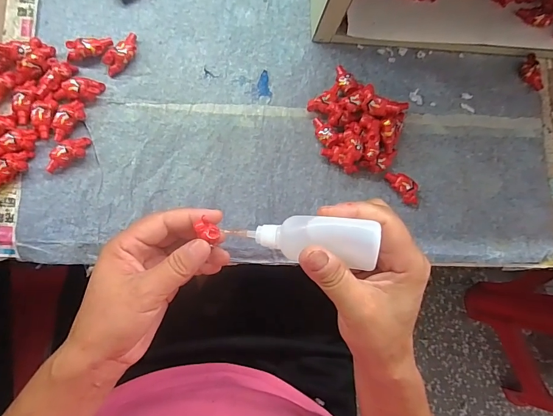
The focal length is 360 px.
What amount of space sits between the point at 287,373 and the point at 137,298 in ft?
0.883

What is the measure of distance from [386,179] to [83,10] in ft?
1.066

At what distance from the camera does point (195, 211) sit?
26.8cm

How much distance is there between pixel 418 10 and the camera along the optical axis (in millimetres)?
375

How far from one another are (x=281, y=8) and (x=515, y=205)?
30.2 centimetres

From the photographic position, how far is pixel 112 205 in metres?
0.307

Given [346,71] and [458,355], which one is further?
[458,355]

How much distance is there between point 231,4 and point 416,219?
0.904 ft

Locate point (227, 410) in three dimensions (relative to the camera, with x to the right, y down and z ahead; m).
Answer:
(-0.047, 0.191, 0.330)

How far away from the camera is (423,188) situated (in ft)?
1.170

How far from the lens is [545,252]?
0.365 m

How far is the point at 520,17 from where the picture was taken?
0.384 m

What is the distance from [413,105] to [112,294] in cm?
32.4

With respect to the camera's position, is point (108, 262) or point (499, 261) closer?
point (108, 262)

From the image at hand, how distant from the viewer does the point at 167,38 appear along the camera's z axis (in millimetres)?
341

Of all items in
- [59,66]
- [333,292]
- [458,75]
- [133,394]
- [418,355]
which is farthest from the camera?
[418,355]

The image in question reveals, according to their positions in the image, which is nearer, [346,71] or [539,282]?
[346,71]

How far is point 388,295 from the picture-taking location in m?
0.240

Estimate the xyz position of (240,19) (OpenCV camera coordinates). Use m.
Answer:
(-0.036, -0.184, 0.355)

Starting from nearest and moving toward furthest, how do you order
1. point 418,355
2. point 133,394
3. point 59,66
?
point 59,66
point 133,394
point 418,355

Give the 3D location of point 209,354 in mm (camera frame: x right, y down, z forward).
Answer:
(-83, 182, 436)

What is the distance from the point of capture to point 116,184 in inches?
12.27

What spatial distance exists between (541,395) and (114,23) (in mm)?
1208
